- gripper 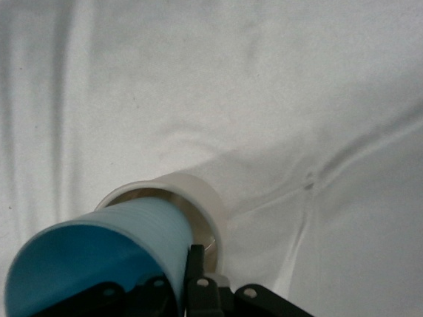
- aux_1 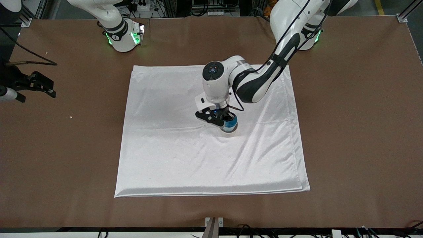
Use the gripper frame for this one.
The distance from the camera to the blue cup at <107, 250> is 19.1cm.
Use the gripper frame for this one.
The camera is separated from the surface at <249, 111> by 25.4cm.
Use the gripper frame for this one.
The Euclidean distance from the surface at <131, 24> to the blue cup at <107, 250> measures 20.0cm.
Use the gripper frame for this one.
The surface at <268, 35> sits 24.8cm from the camera.
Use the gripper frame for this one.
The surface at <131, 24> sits 26.3cm from the camera.
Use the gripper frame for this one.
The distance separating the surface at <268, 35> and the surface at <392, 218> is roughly 19.0cm.
